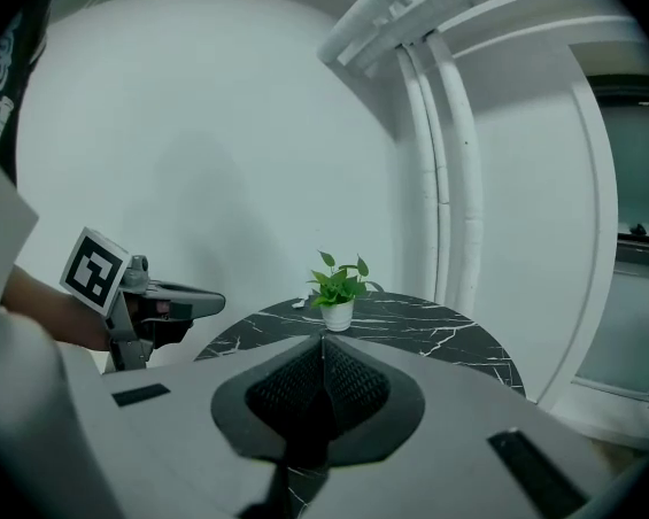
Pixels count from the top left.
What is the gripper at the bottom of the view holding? Nothing
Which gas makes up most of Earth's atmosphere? Nitrogen
Tell me: the table located at <440, 330> or the point at <462, 155>, which is nearer the camera? The table located at <440, 330> is the nearer one.
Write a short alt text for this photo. Gripper view of a potted plant on a black marbled table
From where this photo was taken, how far away is the point at <358, 233>? Around 0.88m.
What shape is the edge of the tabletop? Curved and rounded
Range to the point at <439, 284>? About 0.73m.
